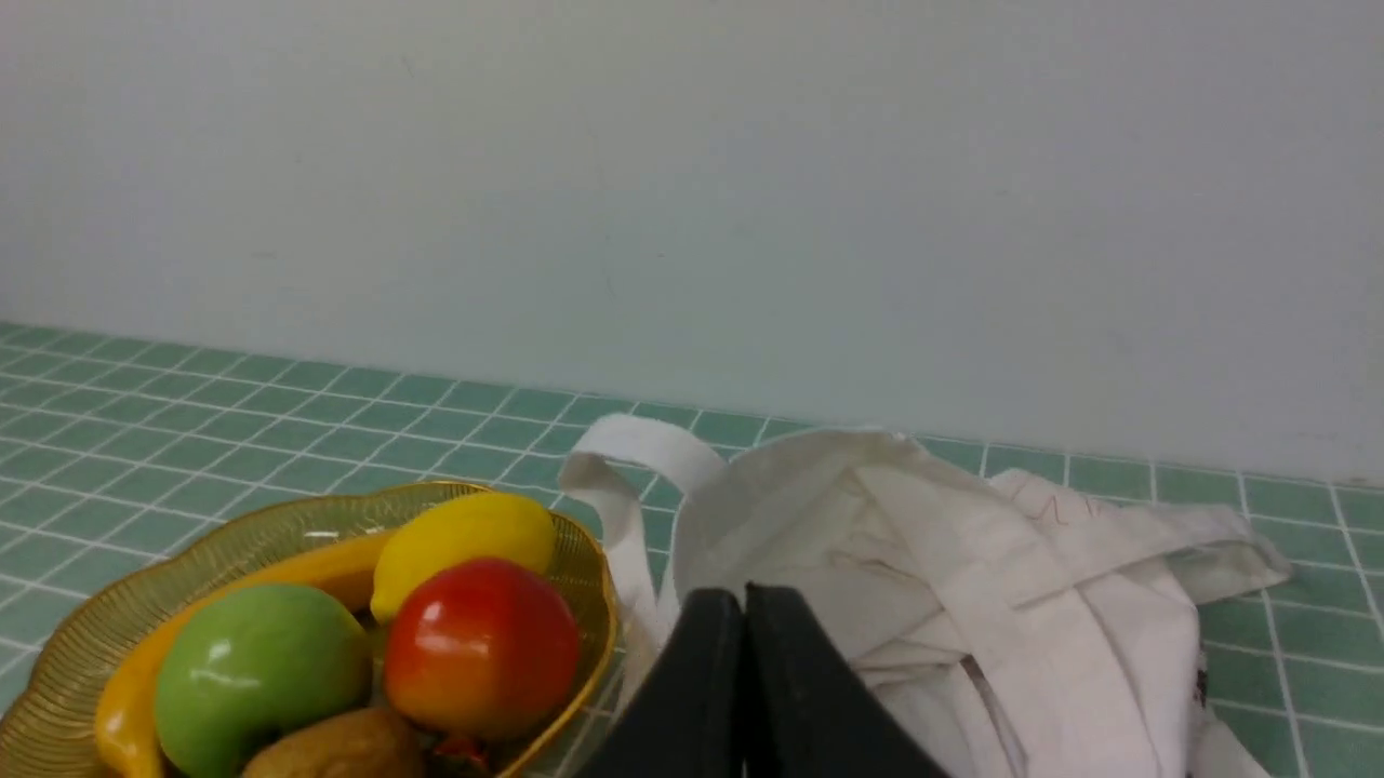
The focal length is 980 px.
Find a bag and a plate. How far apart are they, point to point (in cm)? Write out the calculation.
Bag: pixel (1007, 592), depth ≈ 43.9 cm
Plate: pixel (290, 527), depth ≈ 52.2 cm
Difference across the image ≈ 35.5 cm
Depth difference = 52.2 - 43.9 = 8.3 cm
Distance = √(difference across the image² + depth difference²) = √(35.5² + 8.3²) = 36.5 cm
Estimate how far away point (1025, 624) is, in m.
0.432
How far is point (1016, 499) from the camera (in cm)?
47.4
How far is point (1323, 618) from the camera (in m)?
0.506
